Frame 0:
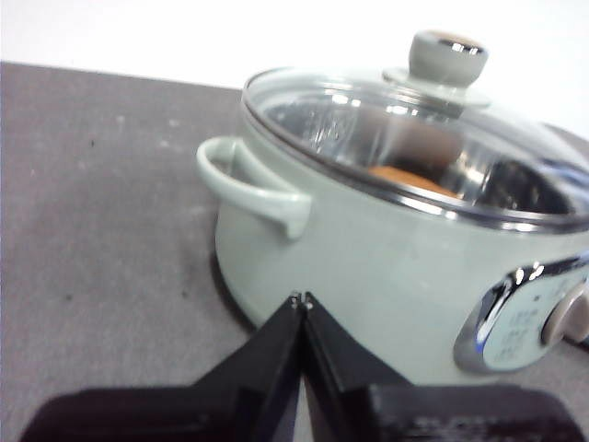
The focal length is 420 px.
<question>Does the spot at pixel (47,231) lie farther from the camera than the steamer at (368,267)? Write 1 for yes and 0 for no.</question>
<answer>1</answer>
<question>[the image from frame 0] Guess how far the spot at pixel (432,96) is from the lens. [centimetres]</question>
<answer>25.7</answer>
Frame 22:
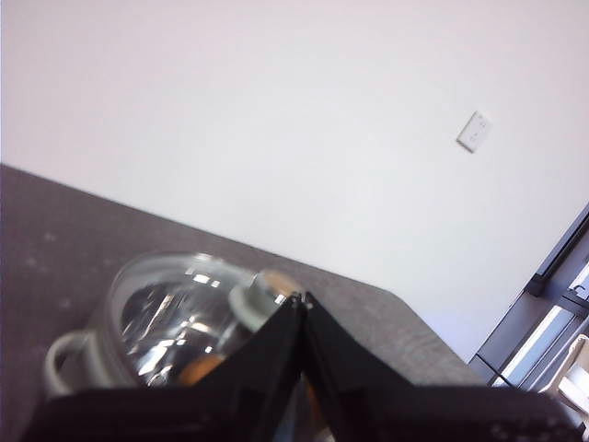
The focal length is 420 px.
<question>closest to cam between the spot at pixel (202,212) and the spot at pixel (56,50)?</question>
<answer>spot at pixel (56,50)</answer>
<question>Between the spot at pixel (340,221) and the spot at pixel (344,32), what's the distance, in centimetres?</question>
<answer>44.6</answer>
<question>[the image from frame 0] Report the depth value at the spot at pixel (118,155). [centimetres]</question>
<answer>45.9</answer>
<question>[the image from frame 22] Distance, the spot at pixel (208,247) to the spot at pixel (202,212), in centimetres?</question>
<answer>9.8</answer>
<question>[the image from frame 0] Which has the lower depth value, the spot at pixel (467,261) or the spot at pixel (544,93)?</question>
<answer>spot at pixel (467,261)</answer>
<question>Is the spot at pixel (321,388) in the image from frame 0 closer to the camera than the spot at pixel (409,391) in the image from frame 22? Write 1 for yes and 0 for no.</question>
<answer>0</answer>
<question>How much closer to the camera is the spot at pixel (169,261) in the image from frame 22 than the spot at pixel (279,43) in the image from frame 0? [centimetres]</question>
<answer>36.2</answer>
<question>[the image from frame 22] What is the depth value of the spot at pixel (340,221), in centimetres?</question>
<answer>107.8</answer>
